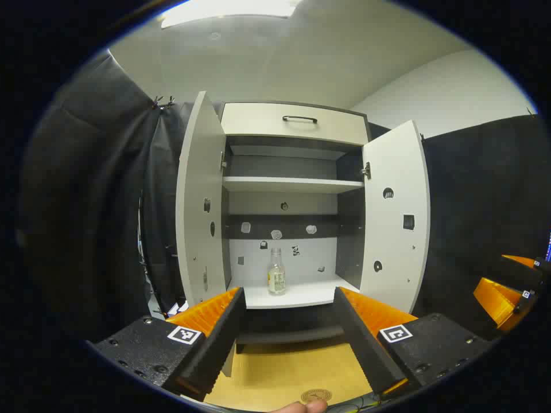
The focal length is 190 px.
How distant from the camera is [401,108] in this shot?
1.426m

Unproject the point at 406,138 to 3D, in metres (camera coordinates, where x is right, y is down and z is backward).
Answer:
(0.334, -0.204, -0.354)

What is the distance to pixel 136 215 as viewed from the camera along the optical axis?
0.678 meters

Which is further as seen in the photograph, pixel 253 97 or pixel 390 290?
pixel 253 97

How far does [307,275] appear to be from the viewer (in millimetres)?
772

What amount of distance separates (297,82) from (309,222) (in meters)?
2.057

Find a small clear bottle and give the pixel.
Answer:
(276,272)

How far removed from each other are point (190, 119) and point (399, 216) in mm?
516

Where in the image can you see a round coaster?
[316, 395]

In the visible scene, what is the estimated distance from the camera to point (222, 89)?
1887mm

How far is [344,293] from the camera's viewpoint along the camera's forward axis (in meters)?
0.128

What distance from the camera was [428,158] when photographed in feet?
2.854

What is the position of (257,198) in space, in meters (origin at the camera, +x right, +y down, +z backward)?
(-0.075, -0.037, -0.774)

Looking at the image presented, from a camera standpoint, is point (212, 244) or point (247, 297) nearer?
point (212, 244)

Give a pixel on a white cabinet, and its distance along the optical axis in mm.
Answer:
[290,120], 525 mm

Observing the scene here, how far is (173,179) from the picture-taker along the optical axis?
2.605 ft

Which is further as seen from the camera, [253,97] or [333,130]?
[253,97]

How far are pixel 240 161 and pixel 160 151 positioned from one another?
0.455m

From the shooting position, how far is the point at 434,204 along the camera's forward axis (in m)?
0.845

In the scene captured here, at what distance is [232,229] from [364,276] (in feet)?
1.812
